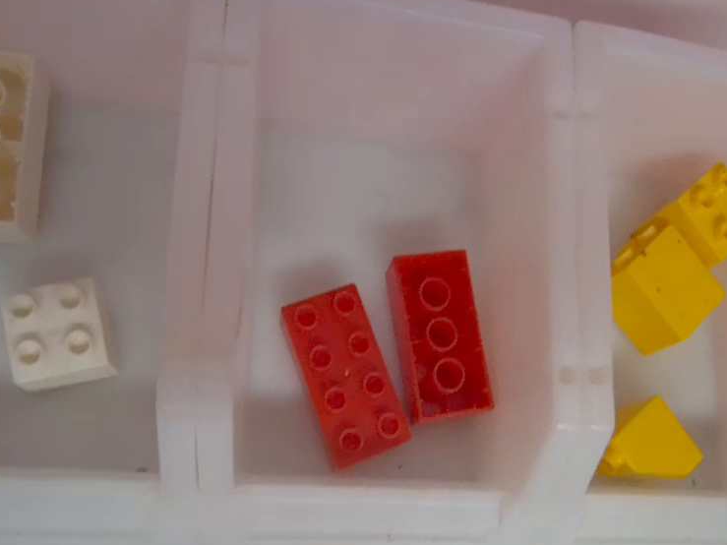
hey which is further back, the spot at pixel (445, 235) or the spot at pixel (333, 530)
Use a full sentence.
Of the spot at pixel (445, 235) and the spot at pixel (333, 530), the one sitting further away is the spot at pixel (445, 235).
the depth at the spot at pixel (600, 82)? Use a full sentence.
In this image, the depth of the spot at pixel (600, 82) is roughly 245 mm.
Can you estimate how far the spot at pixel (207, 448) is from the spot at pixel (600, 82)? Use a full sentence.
Measured point to point, the spot at pixel (600, 82) and the spot at pixel (207, 448) are 181 mm apart.
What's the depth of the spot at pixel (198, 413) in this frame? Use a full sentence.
The depth of the spot at pixel (198, 413) is 192 mm.
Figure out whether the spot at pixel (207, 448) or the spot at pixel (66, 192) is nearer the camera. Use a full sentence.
Of the spot at pixel (66, 192) and the spot at pixel (207, 448), the shallower in depth is the spot at pixel (207, 448).
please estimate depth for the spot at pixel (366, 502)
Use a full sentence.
The z-distance from the camera to the spot at pixel (366, 502) is 219 mm.
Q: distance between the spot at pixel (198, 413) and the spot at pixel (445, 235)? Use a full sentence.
The real-world distance between the spot at pixel (198, 413) and the spot at pixel (445, 235) is approximately 147 mm.
